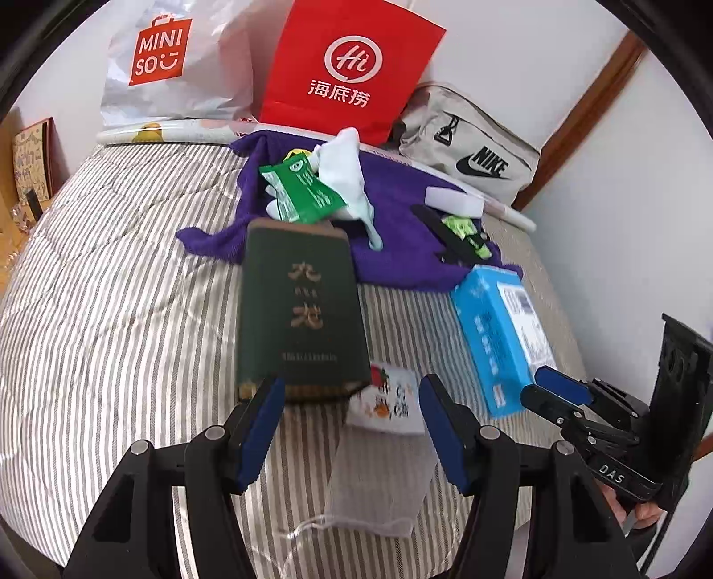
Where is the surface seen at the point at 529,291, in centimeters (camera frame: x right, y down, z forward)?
(32.0, -3.1, 41.8)

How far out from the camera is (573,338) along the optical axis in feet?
1.40

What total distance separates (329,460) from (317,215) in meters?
0.19

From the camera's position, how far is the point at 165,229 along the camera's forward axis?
21.7cm

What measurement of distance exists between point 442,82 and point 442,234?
310 mm

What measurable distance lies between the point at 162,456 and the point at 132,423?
0.12 meters

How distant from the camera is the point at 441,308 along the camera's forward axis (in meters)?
0.30

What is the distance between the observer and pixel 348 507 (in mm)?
163

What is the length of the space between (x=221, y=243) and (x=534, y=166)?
2.163 feet

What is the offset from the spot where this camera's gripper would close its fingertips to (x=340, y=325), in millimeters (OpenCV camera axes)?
(-7, -25, 33)

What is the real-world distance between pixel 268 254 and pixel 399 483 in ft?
0.65

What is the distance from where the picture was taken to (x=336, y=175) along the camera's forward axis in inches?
9.18

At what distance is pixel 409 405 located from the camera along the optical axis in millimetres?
209

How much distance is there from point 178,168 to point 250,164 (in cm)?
10.8

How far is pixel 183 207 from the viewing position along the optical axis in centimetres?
23.7

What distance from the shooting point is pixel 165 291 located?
19.1cm

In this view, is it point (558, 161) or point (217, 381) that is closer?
point (217, 381)

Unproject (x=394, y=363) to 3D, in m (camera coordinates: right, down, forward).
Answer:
(0.038, 0.048, 0.240)

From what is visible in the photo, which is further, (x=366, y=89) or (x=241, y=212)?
(x=366, y=89)

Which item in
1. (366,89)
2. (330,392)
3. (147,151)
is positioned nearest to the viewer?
(330,392)

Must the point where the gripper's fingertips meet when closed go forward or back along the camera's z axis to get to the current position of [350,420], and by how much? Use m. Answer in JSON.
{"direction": "forward", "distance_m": 0.056}

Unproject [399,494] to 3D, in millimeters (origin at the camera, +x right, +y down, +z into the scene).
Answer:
(37, 147, 179)

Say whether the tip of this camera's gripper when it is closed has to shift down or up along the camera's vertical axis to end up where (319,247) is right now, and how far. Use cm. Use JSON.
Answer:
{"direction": "up", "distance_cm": 7.8}

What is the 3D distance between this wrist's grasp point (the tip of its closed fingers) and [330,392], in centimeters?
3.6

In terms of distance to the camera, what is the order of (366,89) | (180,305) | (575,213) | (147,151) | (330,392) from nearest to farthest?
(330,392)
(180,305)
(147,151)
(366,89)
(575,213)

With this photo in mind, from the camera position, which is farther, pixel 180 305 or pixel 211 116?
pixel 211 116

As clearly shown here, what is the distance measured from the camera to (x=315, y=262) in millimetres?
181
